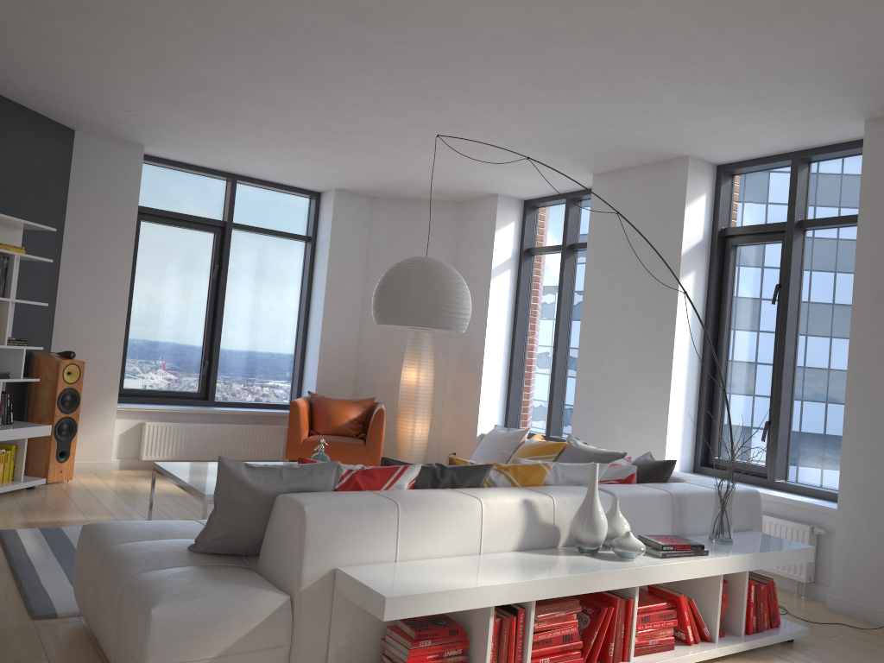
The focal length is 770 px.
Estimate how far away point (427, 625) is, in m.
2.864
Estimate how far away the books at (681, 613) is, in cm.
359.5
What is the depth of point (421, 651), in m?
2.863
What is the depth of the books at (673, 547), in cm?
358.6
